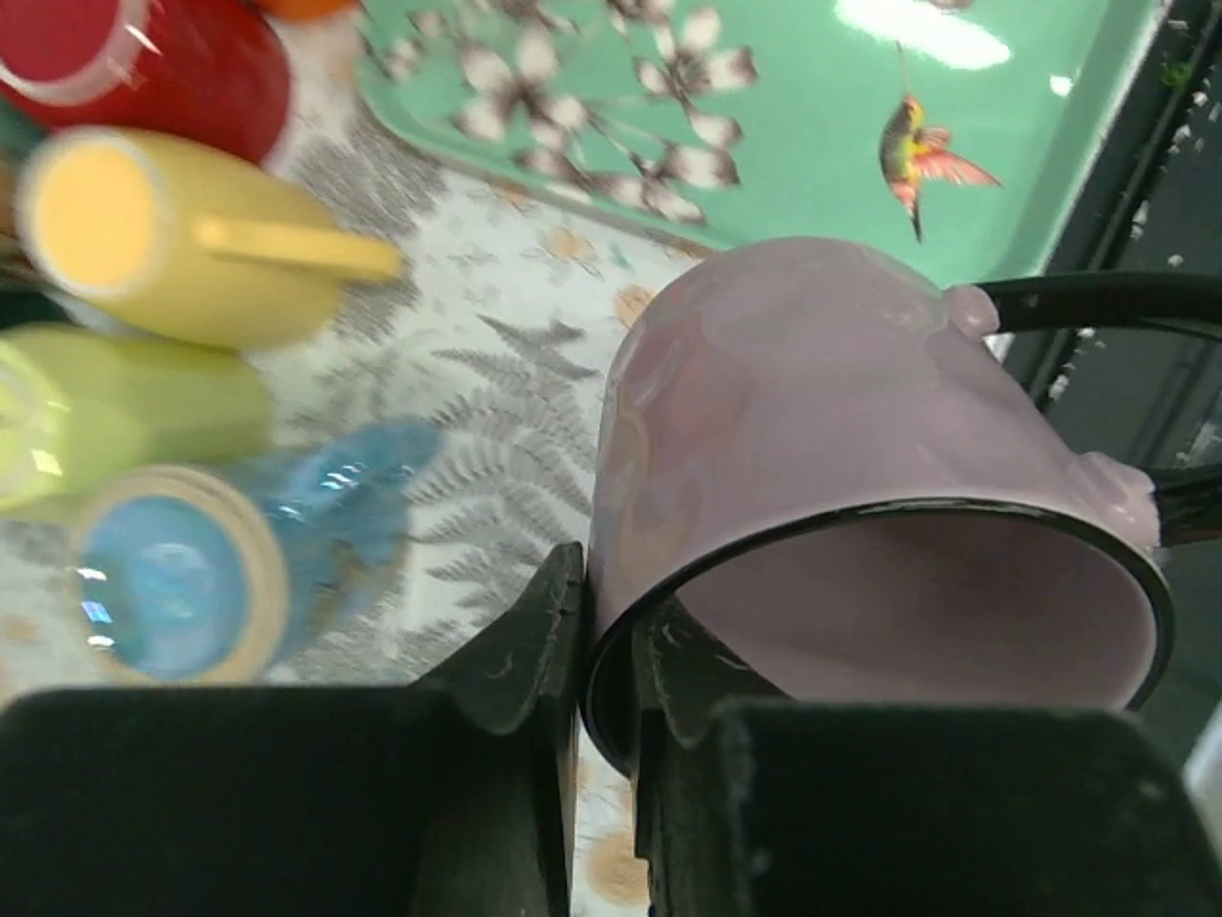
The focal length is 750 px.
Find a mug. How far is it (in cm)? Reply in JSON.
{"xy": [163, 230], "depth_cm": 24.9}
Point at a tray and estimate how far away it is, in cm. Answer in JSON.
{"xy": [930, 132], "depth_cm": 30.9}
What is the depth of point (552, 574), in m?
0.123
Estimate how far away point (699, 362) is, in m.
0.127
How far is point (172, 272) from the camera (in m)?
0.256
